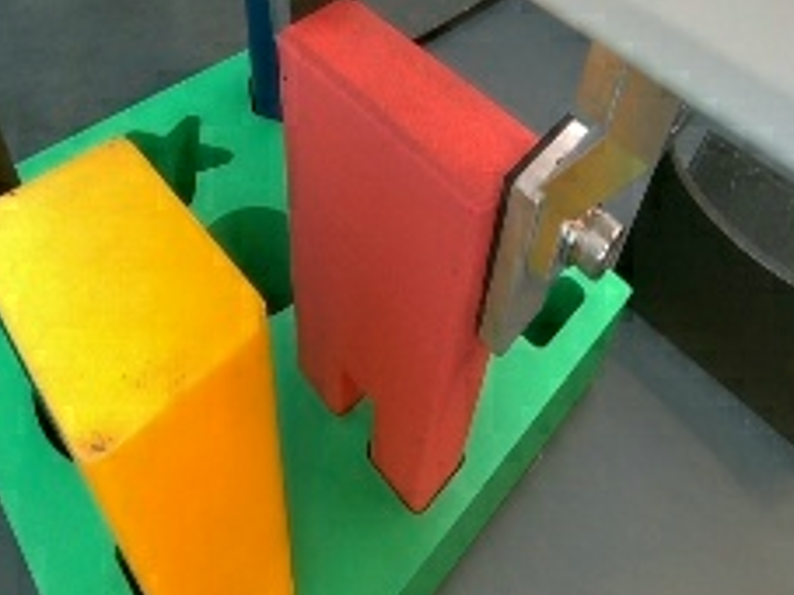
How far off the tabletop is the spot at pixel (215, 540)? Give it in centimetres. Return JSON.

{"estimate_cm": 11.4}

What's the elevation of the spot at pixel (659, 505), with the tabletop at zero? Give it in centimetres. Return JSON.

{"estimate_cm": 0.0}

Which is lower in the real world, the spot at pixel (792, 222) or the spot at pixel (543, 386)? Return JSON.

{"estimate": "spot at pixel (792, 222)"}

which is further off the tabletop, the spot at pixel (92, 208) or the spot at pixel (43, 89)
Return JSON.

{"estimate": "spot at pixel (92, 208)"}

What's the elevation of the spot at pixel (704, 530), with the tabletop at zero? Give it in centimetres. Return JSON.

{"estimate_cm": 0.0}

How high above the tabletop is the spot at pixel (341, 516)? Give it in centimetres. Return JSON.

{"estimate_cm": 5.0}

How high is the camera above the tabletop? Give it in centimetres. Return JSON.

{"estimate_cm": 21.6}

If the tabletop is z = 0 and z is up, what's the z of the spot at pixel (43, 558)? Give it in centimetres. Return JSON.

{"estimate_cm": 5.1}

